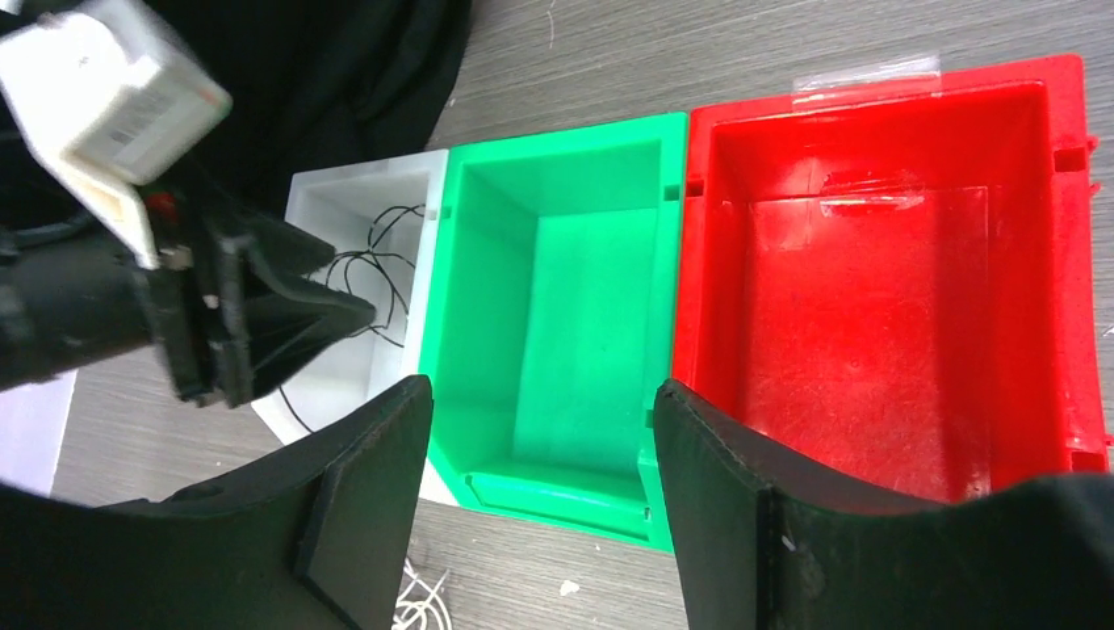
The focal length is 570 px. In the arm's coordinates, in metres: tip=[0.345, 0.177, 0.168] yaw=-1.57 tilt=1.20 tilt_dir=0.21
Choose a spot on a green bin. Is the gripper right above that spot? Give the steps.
Green bin: pixel (565, 263)
Spot straight below the gripper: (692, 430)
Offset right in the image ~ -0.065 m
Offset up in the image ~ 0.098 m
Image right, in the arm's axes = (cos(yaw), sin(yaw)) = (cos(-1.57), sin(-1.57)) = (0.001, -1.000)
Image up, in the arm's axes = (-sin(yaw), cos(yaw)) = (1.000, 0.001)
Move = offset right * image right + offset up * image up = -0.065 * (0.001, -1.000) + 0.098 * (1.000, 0.001) = (0.098, 0.065) m
Goal = tip + move = (0.345, 0.177) + (0.098, 0.065) = (0.443, 0.242) m
Distance to move = sqrt(0.098**2 + 0.065**2) = 0.118 m
Lined up (within 0.02 m)? 0.118 >= 0.02, so no
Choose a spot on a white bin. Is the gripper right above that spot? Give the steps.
White bin: pixel (355, 190)
Spot straight below the gripper: (692, 430)
Offset right in the image ~ -0.165 m
Offset up in the image ~ 0.138 m
Image right, in the arm's axes = (cos(yaw), sin(yaw)) = (cos(-1.57), sin(-1.57)) = (0.001, -1.000)
Image up, in the arm's axes = (-sin(yaw), cos(yaw)) = (1.000, 0.001)
Move = offset right * image right + offset up * image up = -0.165 * (0.001, -1.000) + 0.138 * (1.000, 0.001) = (0.138, 0.165) m
Goal = tip + move = (0.345, 0.177) + (0.138, 0.165) = (0.483, 0.342) m
Distance to move = sqrt(0.138**2 + 0.165**2) = 0.215 m
Lined up (within 0.02 m)? 0.215 >= 0.02, so no
